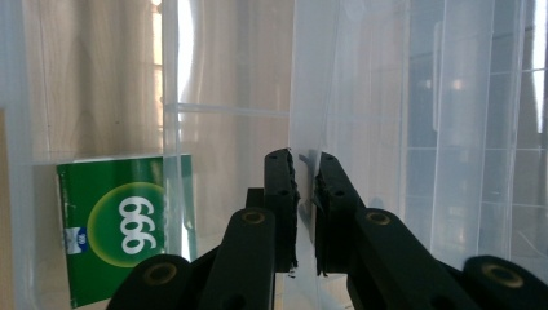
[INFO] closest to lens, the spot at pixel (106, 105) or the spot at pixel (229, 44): the spot at pixel (106, 105)
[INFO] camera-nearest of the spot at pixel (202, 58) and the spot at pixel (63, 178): the spot at pixel (63, 178)
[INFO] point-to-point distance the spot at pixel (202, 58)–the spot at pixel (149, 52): 4.7 centimeters
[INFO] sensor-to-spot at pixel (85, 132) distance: 22.3 centimeters
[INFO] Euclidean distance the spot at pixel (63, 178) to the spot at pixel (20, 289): 12.3 centimeters
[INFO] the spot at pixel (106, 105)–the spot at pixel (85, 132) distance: 2.7 centimeters
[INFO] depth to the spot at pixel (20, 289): 20.4 centimeters
